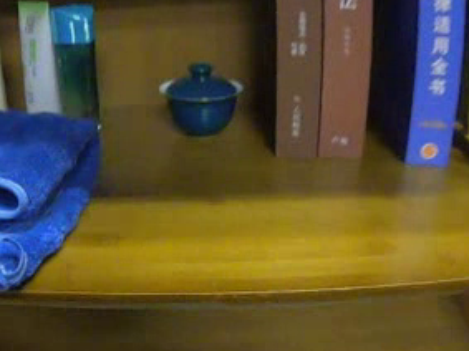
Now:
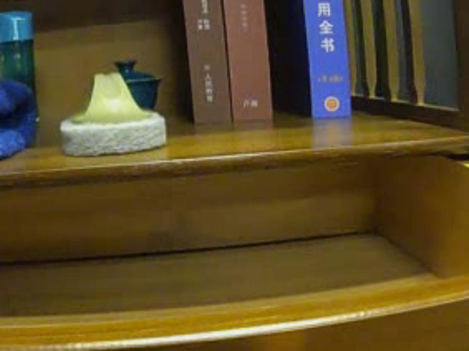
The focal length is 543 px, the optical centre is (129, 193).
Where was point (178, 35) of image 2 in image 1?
[265, 37]
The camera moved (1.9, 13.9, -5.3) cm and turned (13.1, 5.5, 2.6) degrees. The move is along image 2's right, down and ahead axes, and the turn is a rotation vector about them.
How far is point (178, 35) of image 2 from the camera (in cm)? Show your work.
Match in image 1: (265, 37)
Lens distortion: too large to triangulate
Estimated depth ~ 63.7 cm
